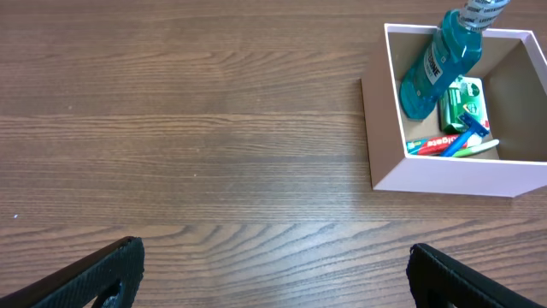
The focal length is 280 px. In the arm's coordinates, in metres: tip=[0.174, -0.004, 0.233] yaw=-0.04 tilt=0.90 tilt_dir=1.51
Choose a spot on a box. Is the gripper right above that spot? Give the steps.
Box: at (504, 172)
Where the gripper would land: (267, 276)
Offset right in the picture ~ 0.243 m
Offset up in the picture ~ 0.098 m
Picture right, in the arm's axes = (cos(yaw), sin(yaw)) = (cos(-0.04), sin(-0.04)) = (0.999, -0.040)
Picture up, in the arm's axes = (-sin(yaw), cos(yaw)) = (0.040, 0.999)
Move = offset right * picture right + offset up * picture up = 0.243 * (0.999, -0.040) + 0.098 * (0.040, 0.999) = (0.247, 0.088) m
Goal = tip + move = (0.174, -0.004) + (0.247, 0.088) = (0.421, 0.084) m
Length of the move = sqrt(0.247**2 + 0.088**2) = 0.262 m
Lined up (within 0.02 m)? 0.262 >= 0.02, so no
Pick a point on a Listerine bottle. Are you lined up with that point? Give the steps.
Listerine bottle: at (450, 55)
Where the gripper would land: (267, 276)
Offset right in the picture ~ 0.197 m
Offset up in the picture ~ 0.220 m
Picture right, in the arm's axes = (cos(yaw), sin(yaw)) = (cos(-0.04), sin(-0.04)) = (0.999, -0.040)
Picture up, in the arm's axes = (-sin(yaw), cos(yaw)) = (0.040, 0.999)
Move = offset right * picture right + offset up * picture up = 0.197 * (0.999, -0.040) + 0.220 * (0.040, 0.999) = (0.206, 0.212) m
Goal = tip + move = (0.174, -0.004) + (0.206, 0.212) = (0.380, 0.208) m
Length of the move = sqrt(0.206**2 + 0.212**2) = 0.296 m
Lined up (within 0.02 m)? 0.296 >= 0.02, so no
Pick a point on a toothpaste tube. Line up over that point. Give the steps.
Toothpaste tube: at (432, 145)
Where the gripper would land: (267, 276)
Offset right in the picture ~ 0.216 m
Offset up in the picture ~ 0.160 m
Picture right, in the arm's axes = (cos(yaw), sin(yaw)) = (cos(-0.04), sin(-0.04)) = (0.999, -0.040)
Picture up, in the arm's axes = (-sin(yaw), cos(yaw)) = (0.040, 0.999)
Move = offset right * picture right + offset up * picture up = 0.216 * (0.999, -0.040) + 0.160 * (0.040, 0.999) = (0.222, 0.151) m
Goal = tip + move = (0.174, -0.004) + (0.222, 0.151) = (0.396, 0.147) m
Length of the move = sqrt(0.222**2 + 0.151**2) = 0.268 m
Already lined up (within 0.02 m)? 0.268 >= 0.02, so no
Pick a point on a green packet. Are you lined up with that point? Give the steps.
Green packet: at (462, 98)
Where the gripper would land: (267, 276)
Offset right in the picture ~ 0.271 m
Offset up in the picture ~ 0.230 m
Picture right, in the arm's axes = (cos(yaw), sin(yaw)) = (cos(-0.04), sin(-0.04)) = (0.999, -0.040)
Picture up, in the arm's axes = (-sin(yaw), cos(yaw)) = (0.040, 0.999)
Move = offset right * picture right + offset up * picture up = 0.271 * (0.999, -0.040) + 0.230 * (0.040, 0.999) = (0.280, 0.219) m
Goal = tip + move = (0.174, -0.004) + (0.280, 0.219) = (0.454, 0.215) m
Length of the move = sqrt(0.280**2 + 0.219**2) = 0.355 m
Lined up (within 0.02 m)? 0.355 >= 0.02, so no
